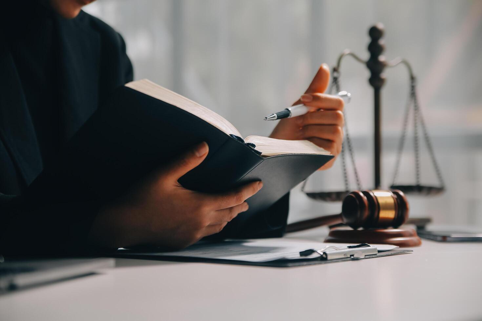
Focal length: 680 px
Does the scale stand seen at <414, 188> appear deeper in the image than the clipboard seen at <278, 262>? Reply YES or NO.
YES
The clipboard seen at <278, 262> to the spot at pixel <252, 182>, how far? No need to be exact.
14 cm
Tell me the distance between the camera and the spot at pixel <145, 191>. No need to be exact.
68 cm
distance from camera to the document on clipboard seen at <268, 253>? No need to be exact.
69 cm
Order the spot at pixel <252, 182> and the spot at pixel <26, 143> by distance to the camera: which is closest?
The spot at pixel <252, 182>
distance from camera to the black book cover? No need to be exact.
66 cm
